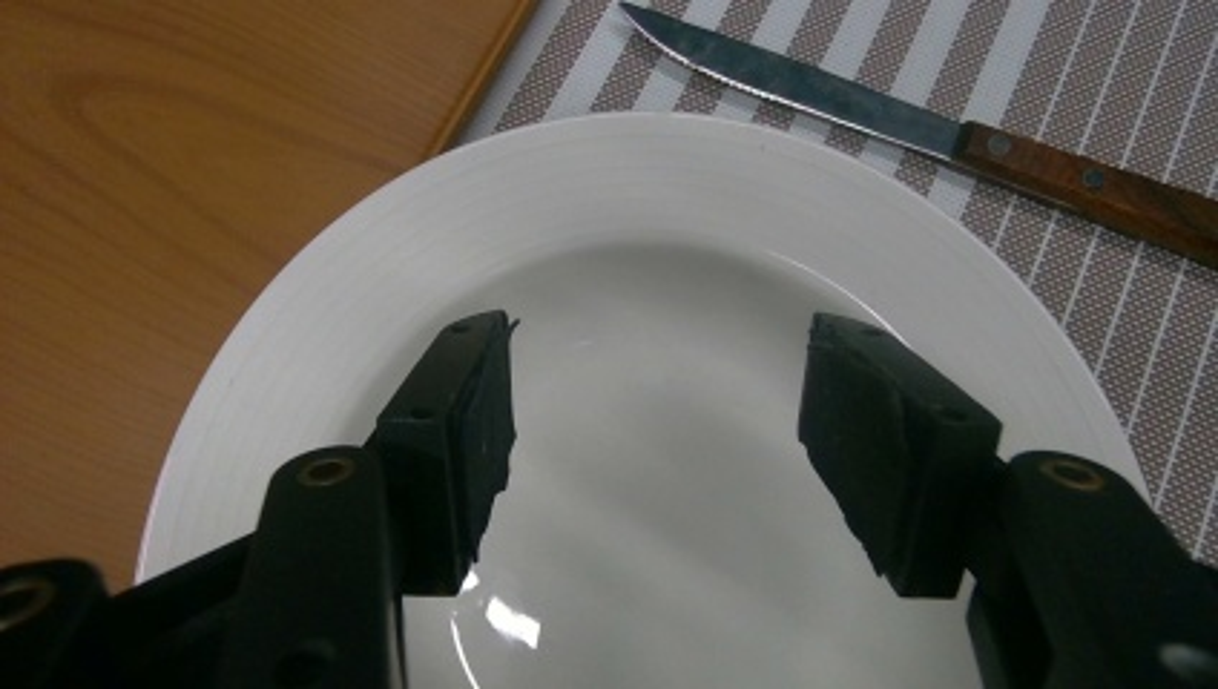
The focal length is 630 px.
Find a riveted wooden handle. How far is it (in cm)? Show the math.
Location: (1161, 213)
Opposite edges: (1083, 214), (1102, 166)
Size in the image = sqrt((1102 - 1083)**2 + (214 - 166)**2) = 52 px
Real size ~ 1.4 cm
Distance = focal length * real size / size in the image = 630 * 1.4 / 52 = 17.0 cm
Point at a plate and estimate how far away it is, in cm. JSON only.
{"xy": [662, 233], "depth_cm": 15.2}
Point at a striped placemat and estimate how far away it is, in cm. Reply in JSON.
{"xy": [1084, 73], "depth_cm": 19.0}
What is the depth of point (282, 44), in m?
0.187
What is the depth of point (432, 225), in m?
0.146
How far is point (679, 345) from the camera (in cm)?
16.2
